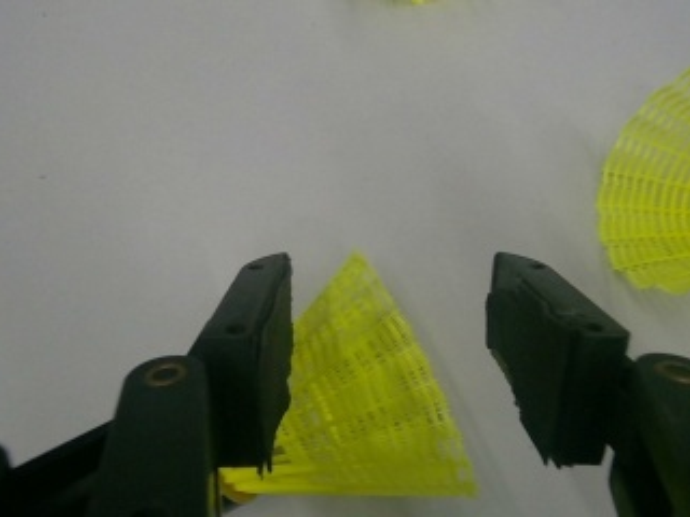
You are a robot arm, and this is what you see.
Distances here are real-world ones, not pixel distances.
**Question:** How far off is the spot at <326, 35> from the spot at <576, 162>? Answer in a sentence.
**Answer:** The spot at <576, 162> and the spot at <326, 35> sit about 10.7 centimetres from each other.

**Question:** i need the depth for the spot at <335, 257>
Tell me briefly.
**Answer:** The spot at <335, 257> is at a depth of 15.8 centimetres.

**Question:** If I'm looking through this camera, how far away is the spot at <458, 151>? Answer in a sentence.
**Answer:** The estimated depth of the spot at <458, 151> from the camera is 16.9 centimetres.

